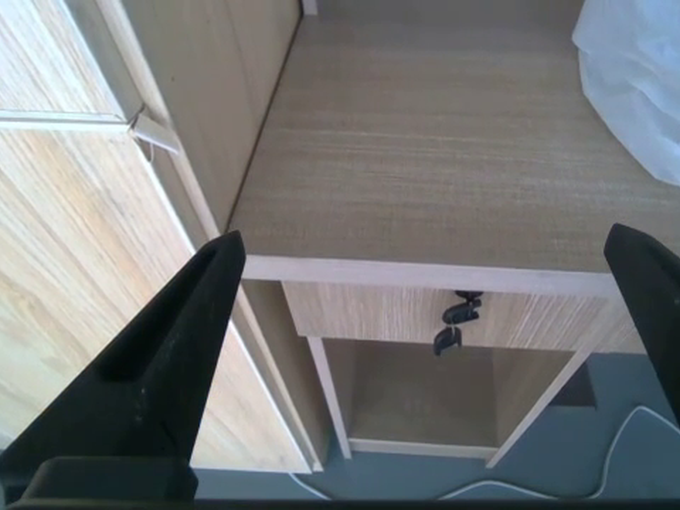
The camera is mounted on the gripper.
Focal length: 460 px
1. is pixel x=53, y=388 closer than 1100 mm to the camera
Answer in JSON.
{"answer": true}
2. Is pixel x=61, y=133 more remote from the camera than pixel x=471, y=99? Answer in JSON.
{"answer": false}
3. At what distance from the camera does pixel x=95, y=421 appear? In millimetres, please. Answer in JSON.
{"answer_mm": 75}
